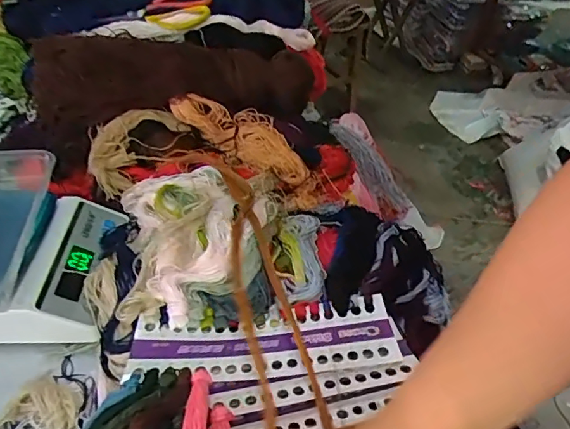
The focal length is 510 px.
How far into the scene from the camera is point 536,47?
8.130 feet

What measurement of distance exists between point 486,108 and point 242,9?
1.628m

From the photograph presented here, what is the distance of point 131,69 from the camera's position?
0.700 m

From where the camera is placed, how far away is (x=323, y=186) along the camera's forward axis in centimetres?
75.1

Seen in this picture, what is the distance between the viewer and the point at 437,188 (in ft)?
5.962

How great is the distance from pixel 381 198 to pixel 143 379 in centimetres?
128.6

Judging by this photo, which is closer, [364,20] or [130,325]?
[130,325]

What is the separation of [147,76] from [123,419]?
0.465 m

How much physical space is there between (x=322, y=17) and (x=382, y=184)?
25.23 inches

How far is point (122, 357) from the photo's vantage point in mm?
461

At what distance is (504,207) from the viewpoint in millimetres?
1714

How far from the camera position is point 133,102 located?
0.683 meters

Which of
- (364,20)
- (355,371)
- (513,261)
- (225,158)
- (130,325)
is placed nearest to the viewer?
(513,261)

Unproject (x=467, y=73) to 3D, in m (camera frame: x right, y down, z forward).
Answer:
(0.883, -0.681, 2.446)

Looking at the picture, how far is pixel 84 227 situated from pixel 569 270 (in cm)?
51.3

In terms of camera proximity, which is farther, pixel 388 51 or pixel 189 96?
pixel 388 51

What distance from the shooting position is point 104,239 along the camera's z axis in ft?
2.007

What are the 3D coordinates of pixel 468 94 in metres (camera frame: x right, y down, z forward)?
(0.835, -0.545, 2.298)

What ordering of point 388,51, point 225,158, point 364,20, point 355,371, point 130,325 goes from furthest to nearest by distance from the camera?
point 388,51 → point 364,20 → point 225,158 → point 130,325 → point 355,371

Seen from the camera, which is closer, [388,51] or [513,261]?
[513,261]

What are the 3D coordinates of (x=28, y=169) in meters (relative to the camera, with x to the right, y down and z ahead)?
(-0.307, -0.054, 0.606)

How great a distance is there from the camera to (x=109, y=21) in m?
0.764

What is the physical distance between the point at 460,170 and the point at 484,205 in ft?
0.602
